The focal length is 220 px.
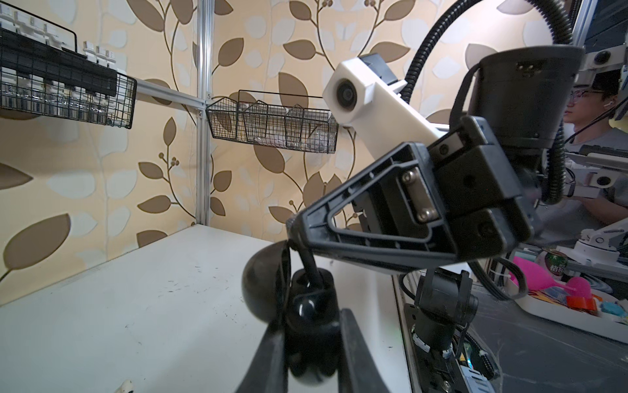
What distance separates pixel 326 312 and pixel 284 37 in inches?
32.04

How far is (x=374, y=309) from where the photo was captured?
0.500 meters

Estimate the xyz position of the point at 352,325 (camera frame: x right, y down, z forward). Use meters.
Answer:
(0.013, 0.041, 0.075)

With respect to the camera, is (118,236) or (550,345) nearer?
(550,345)

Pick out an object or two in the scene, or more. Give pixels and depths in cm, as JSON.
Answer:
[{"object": "black earbud", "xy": [313, 321], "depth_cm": 7.6}, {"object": "open black case", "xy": [262, 285], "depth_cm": 8.4}]

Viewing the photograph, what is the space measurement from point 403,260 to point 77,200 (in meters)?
0.696

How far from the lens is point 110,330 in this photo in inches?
14.50

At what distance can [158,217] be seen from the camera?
699 millimetres

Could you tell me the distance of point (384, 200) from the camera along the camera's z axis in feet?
0.454

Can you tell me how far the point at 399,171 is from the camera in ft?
0.401

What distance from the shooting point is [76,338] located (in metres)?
0.348

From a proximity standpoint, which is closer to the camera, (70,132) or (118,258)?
(70,132)

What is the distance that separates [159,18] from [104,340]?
737mm

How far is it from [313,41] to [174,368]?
2.637 feet

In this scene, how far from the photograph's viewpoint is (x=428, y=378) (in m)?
0.348

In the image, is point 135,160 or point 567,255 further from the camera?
point 567,255

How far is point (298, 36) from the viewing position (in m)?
0.691

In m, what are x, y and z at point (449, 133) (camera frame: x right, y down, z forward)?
(0.078, -0.034, 0.125)
